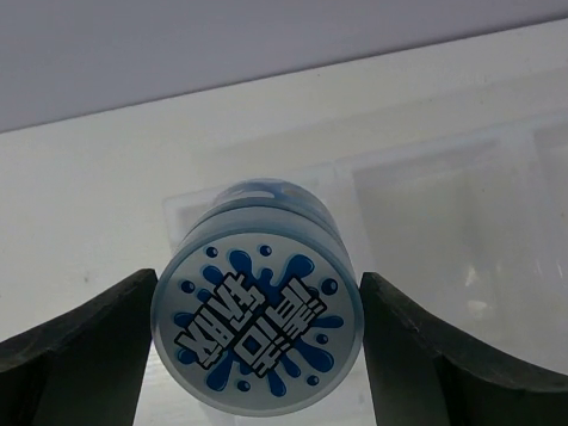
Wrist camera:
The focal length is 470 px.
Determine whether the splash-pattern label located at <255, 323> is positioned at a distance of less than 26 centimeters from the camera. Yes.
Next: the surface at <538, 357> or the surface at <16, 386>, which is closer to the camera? The surface at <16, 386>.
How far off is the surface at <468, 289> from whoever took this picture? 37.6 centimeters.
